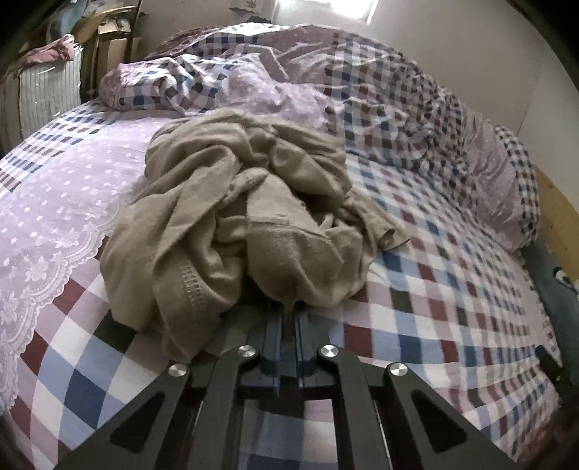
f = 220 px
distance from camera to the spot at <319, 83>? (Unit: metres) Just the number. 0.427
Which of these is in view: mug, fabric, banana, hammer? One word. Fabric
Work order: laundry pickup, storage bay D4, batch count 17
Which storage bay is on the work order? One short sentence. The storage bay is D4.
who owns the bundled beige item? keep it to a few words Can't tell from a photo
Distance from camera: which is greater, the spot at <408, 221> or the spot at <129, 179>? spot at <408, 221>
Between the point at <434, 289> and the spot at <169, 177>, which is at greater depth? point at <434, 289>
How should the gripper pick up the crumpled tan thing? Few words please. Pinch a raised fold, lift slowly
